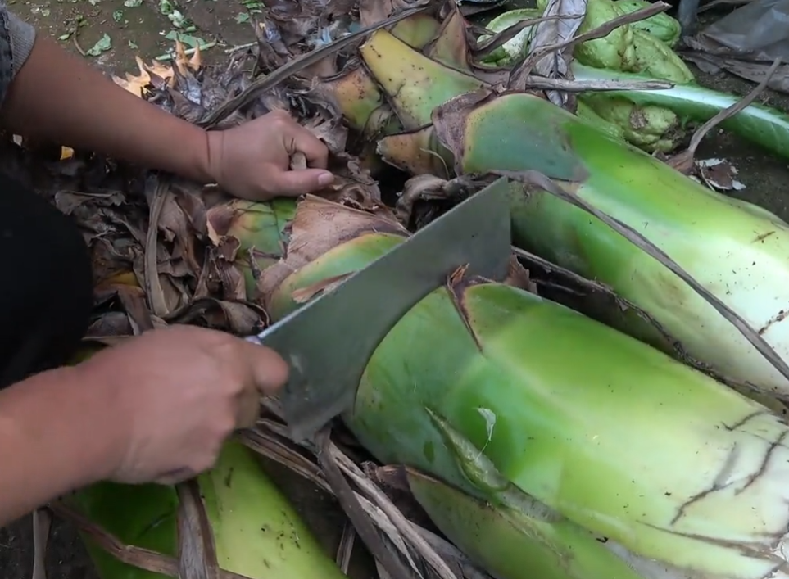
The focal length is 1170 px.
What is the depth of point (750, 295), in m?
0.778
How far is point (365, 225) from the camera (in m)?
0.836
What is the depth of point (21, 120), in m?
0.908
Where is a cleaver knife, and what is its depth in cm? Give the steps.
Location: (379, 305)
Edge pixels: (281, 394), (507, 192)
Span in the image = √((507 − 281)² + (394 − 192)²) = 303 px
Real span ≈ 20.0 cm
Distance = focal length × real span / span in the image = 1170 × 20.0 / 303 = 77.2 cm
